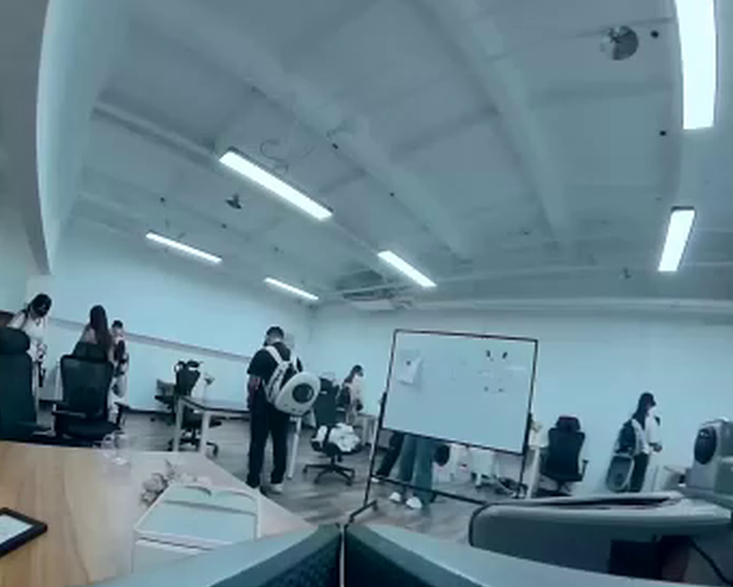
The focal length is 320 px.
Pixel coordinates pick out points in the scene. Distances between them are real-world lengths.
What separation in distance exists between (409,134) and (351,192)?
46.96 inches

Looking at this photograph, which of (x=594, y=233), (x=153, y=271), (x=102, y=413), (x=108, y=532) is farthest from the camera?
(x=153, y=271)

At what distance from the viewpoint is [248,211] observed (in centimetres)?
491.5

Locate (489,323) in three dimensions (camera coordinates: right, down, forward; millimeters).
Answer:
(2017, 445, 5237)

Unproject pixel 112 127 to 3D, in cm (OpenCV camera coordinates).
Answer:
(-283.3, -209.2, 310.0)

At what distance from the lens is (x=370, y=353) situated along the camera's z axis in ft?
18.886

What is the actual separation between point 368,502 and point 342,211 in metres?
3.867

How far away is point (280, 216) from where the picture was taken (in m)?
4.994

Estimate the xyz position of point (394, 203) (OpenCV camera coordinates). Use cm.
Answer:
(38.8, -125.3, 457.9)

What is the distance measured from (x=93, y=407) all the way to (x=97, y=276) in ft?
10.918

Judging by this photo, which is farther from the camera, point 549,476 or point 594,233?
point 594,233

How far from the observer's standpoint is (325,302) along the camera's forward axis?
6.588m

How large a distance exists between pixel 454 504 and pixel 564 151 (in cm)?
410.7

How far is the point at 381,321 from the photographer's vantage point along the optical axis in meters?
6.006

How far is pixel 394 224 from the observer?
500.0 cm

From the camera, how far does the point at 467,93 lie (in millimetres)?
2949

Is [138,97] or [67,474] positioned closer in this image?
[67,474]

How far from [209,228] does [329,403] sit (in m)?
3.773

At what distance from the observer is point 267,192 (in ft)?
14.587

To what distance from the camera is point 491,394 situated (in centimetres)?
240.9

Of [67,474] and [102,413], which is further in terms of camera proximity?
[102,413]

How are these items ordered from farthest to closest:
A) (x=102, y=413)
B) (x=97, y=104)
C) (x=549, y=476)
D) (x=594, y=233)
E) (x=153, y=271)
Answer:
(x=153, y=271)
(x=594, y=233)
(x=549, y=476)
(x=97, y=104)
(x=102, y=413)

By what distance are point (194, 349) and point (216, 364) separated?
19.49 inches
